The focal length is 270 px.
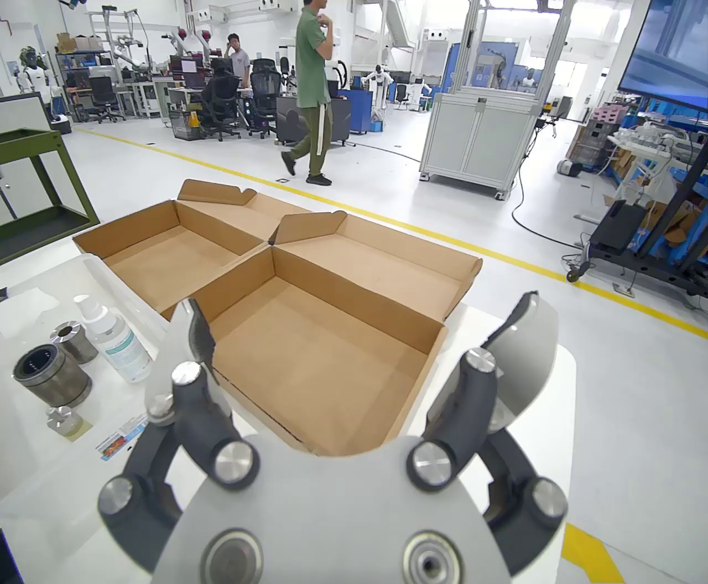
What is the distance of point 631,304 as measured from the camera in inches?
57.74

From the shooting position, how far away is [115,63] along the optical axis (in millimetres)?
4307

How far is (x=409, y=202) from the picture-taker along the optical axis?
2.404 metres

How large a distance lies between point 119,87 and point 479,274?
21.637ft

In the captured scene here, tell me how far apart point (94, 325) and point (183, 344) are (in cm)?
28.0

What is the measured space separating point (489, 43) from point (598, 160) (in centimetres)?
276.0

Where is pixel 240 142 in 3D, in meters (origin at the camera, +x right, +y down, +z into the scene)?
(-1.572, -2.065, 3.869)

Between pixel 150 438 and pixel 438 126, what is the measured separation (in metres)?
2.906

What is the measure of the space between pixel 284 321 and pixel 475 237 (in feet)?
6.320

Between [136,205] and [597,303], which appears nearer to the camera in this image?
[597,303]

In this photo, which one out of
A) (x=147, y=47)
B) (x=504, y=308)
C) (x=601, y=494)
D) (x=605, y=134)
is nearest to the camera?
(x=601, y=494)

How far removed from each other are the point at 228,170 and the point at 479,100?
2.534 m

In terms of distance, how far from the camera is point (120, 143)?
3581mm

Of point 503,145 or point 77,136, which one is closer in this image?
point 503,145

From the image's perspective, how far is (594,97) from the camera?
4085 mm

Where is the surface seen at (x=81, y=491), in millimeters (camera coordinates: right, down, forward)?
(-271, 216, 240)

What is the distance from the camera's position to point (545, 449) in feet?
0.954

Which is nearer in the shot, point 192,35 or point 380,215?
point 380,215

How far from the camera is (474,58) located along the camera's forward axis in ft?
7.003

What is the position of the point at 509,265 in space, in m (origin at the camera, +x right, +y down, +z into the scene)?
(1.072, -0.101, 1.701)

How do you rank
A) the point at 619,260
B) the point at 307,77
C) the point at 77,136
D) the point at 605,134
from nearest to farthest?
the point at 619,260 → the point at 307,77 → the point at 605,134 → the point at 77,136

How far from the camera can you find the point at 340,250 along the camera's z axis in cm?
52.7

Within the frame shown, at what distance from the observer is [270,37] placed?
5.054m
